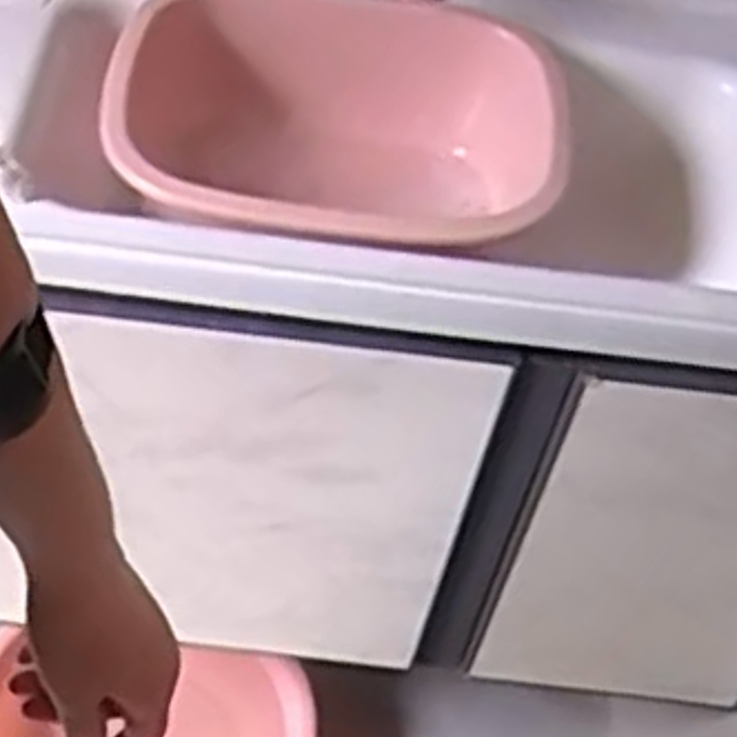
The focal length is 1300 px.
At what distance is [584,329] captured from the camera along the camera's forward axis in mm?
902

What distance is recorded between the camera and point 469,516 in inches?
41.30

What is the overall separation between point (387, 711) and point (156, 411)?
2.122ft

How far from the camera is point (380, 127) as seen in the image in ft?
3.702

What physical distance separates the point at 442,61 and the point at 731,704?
0.641 metres

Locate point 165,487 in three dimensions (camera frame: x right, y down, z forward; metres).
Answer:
(-0.156, 0.091, 0.990)

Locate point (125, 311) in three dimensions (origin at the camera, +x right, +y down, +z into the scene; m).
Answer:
(-0.168, -0.039, 0.896)

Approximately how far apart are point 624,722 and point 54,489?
95.7cm

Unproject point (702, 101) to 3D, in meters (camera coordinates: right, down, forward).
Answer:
(0.279, -0.224, 1.147)

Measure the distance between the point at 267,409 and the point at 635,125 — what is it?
1.351 ft

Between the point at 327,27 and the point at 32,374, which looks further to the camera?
the point at 327,27

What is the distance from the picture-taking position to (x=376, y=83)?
3.667ft

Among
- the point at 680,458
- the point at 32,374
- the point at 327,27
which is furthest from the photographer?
the point at 327,27

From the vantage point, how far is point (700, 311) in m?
0.907

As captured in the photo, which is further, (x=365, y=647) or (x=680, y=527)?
(x=365, y=647)

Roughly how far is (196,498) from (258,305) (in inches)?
7.65

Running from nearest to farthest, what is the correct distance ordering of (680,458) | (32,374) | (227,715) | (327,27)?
(32,374)
(680,458)
(327,27)
(227,715)

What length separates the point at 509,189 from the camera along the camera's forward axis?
44.08 inches

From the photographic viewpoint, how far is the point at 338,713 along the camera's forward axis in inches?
55.83

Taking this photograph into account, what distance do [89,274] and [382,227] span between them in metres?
0.210

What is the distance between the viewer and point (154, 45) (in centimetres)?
113.5

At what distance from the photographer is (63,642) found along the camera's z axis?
1.942ft

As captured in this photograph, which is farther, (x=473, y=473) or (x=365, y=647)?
(x=365, y=647)
